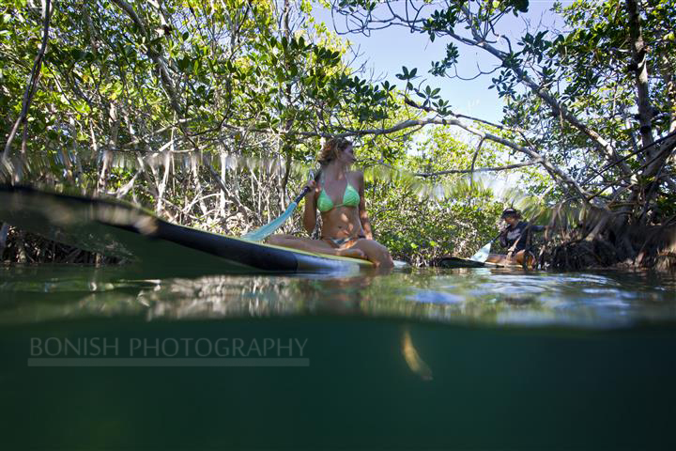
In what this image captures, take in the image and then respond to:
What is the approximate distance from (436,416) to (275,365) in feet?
3.23

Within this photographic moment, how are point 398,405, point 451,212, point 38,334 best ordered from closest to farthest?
point 38,334
point 398,405
point 451,212

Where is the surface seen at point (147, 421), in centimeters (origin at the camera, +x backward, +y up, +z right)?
(-186, -99, -96)

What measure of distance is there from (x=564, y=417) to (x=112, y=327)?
232cm

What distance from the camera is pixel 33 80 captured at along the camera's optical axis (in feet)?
11.3

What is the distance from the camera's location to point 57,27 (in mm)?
5398

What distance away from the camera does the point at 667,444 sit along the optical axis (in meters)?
1.92

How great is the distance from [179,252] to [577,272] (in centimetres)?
382

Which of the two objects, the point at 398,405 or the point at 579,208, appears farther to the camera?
the point at 579,208

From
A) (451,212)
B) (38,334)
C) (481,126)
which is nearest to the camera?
(38,334)

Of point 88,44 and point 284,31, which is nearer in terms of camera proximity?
point 88,44

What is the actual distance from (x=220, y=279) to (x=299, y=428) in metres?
1.13

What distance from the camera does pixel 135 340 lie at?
181 cm

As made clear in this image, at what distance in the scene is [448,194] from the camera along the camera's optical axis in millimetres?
7254

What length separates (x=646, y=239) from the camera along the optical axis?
15.2ft

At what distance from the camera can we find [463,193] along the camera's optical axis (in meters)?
7.21

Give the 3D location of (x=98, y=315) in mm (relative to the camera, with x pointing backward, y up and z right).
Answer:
(-1587, -388, -1039)

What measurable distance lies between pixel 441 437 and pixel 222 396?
1173mm

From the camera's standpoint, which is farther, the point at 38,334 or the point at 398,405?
the point at 398,405

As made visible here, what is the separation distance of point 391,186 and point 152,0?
256 inches

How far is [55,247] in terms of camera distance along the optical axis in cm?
584

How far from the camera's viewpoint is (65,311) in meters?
1.58

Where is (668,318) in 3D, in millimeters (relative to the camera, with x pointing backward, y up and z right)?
(-1625, -410, 1463)
